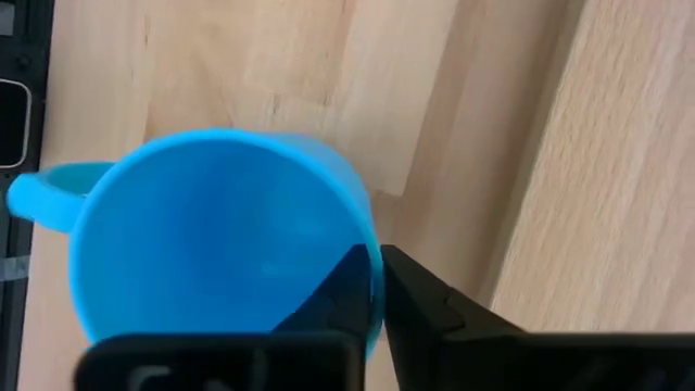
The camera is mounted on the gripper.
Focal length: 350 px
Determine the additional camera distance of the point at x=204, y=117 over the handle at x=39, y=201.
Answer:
~76 mm
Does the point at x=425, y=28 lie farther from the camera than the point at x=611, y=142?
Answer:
yes
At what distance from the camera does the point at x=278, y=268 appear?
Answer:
~157 mm
